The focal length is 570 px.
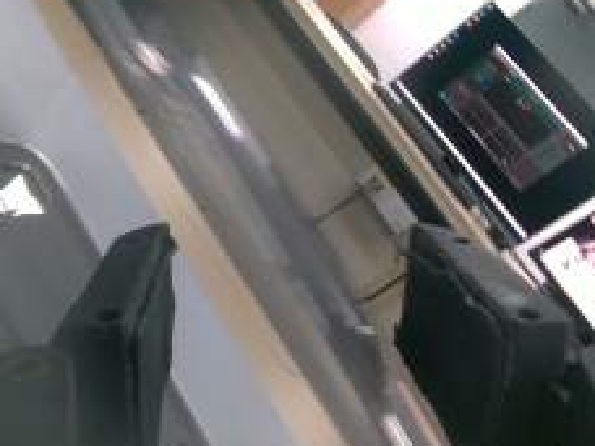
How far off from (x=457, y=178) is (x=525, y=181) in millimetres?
176

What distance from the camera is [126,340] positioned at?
6.7 centimetres

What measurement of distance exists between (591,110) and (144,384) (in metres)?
1.73

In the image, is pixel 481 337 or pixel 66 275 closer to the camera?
pixel 481 337

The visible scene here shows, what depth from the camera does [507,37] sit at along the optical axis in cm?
165.1

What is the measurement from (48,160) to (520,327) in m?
0.30

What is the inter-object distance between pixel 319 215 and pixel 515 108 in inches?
25.47

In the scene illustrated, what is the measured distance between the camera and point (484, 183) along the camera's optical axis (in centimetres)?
168.0

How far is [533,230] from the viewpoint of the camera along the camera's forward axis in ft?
5.33

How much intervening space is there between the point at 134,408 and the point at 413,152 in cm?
134.9

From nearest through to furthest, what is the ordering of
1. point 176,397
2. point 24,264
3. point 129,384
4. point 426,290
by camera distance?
point 129,384 → point 426,290 → point 24,264 → point 176,397

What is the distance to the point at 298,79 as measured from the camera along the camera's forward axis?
1.47 m

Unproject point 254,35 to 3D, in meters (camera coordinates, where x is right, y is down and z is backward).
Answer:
(-0.117, -0.496, -1.501)

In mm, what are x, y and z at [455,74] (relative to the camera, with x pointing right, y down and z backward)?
(451, -430, -1703)

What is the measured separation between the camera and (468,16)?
168.3 cm

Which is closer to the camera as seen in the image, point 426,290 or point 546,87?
point 426,290

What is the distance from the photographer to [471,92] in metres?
1.69

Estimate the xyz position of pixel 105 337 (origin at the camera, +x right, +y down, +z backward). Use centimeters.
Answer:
(-2.3, 1.4, -6.6)

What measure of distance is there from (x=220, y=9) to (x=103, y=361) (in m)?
1.59

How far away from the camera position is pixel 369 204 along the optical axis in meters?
1.42

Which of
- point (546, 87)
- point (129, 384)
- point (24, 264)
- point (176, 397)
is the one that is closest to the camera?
point (129, 384)

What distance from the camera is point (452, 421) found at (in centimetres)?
7.9
